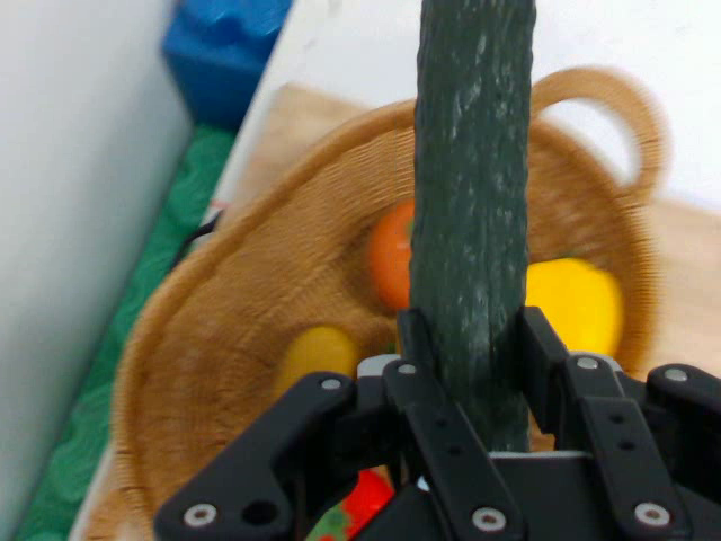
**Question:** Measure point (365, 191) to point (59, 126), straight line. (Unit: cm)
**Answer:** 28.3 centimeters.

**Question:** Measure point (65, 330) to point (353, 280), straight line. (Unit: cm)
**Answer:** 34.7 centimeters.

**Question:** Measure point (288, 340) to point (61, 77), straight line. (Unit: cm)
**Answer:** 30.3 centimeters.

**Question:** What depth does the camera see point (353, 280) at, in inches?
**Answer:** 19.9 inches.

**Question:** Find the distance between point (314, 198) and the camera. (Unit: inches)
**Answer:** 19.1 inches.

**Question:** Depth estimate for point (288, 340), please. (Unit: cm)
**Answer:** 49.0 centimeters.

